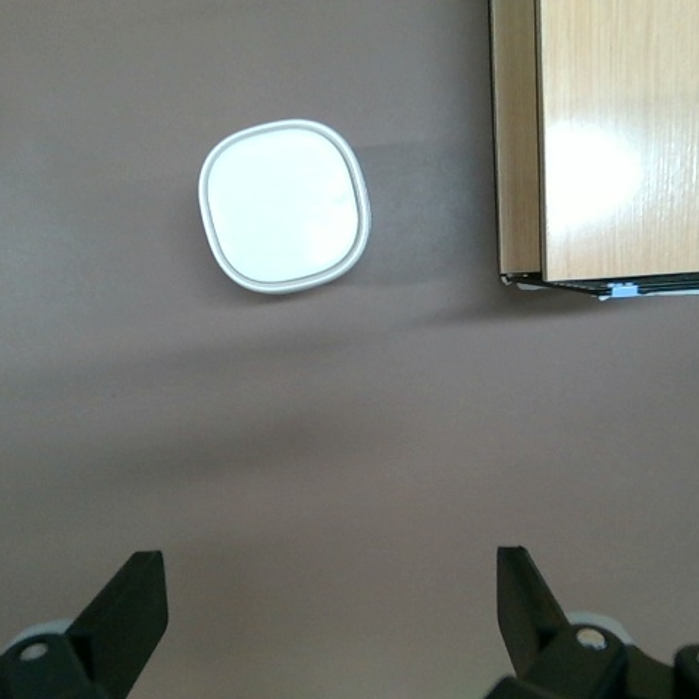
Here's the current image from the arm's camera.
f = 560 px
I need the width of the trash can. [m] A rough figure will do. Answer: approximately 0.13m
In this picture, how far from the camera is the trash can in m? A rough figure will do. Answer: approximately 0.44m
